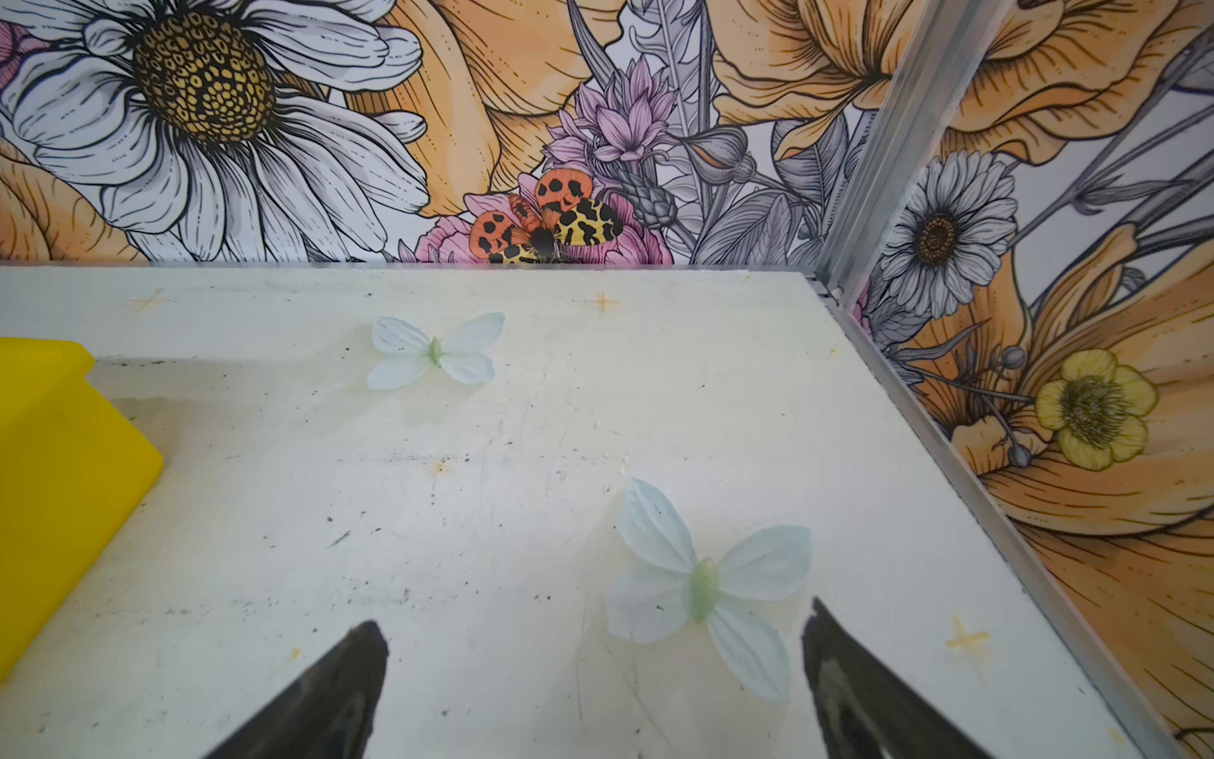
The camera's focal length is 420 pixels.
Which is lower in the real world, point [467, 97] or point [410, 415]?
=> point [410, 415]
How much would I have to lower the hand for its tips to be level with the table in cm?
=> 10.9
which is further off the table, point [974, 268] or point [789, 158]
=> point [789, 158]
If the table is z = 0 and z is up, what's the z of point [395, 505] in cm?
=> 0.0
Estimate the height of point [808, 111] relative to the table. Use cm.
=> 11.9
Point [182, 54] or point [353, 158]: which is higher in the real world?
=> point [182, 54]
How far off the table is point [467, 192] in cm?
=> 5.0
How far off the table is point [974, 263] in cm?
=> 6.2
